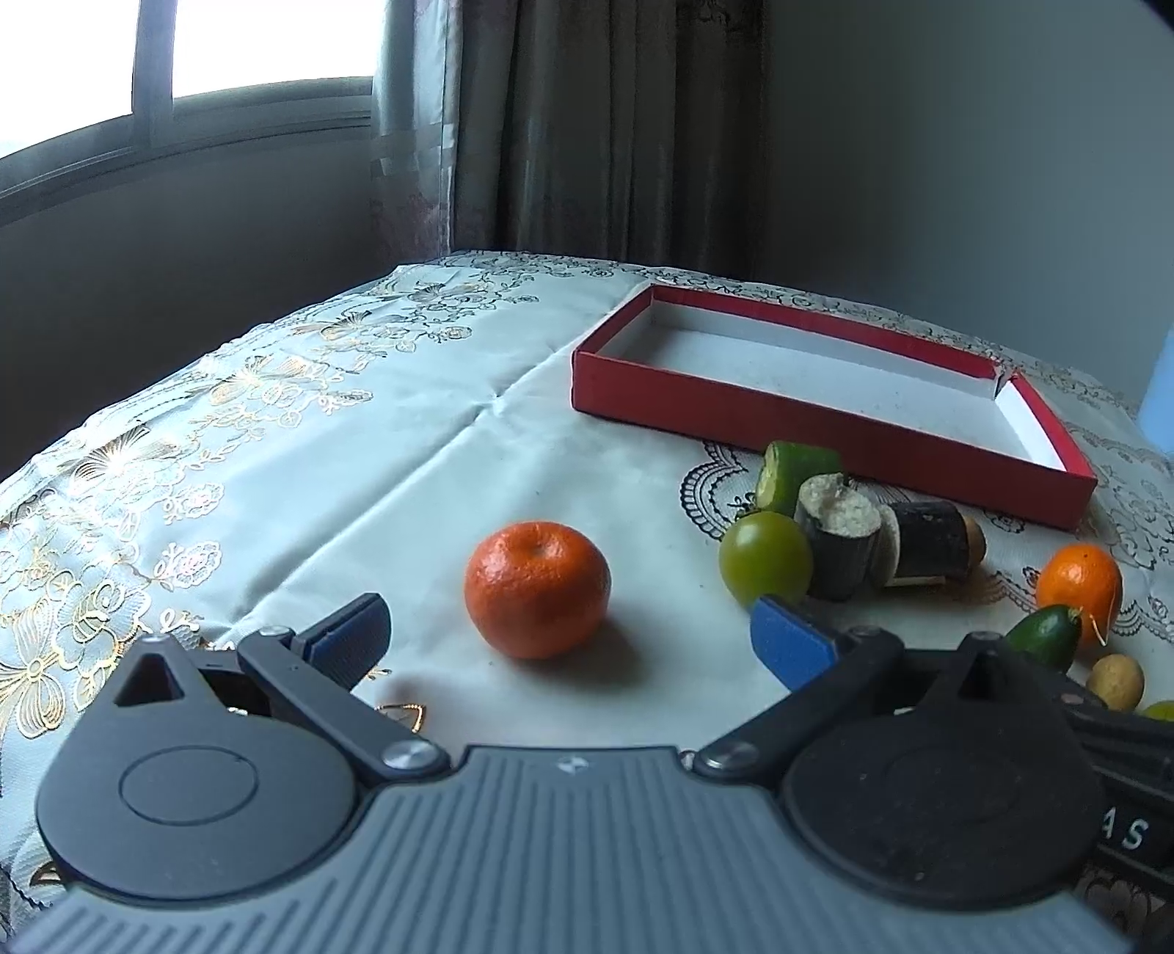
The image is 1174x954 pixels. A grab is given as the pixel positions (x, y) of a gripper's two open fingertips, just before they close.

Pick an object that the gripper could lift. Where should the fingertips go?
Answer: [[426, 580], [659, 637]]

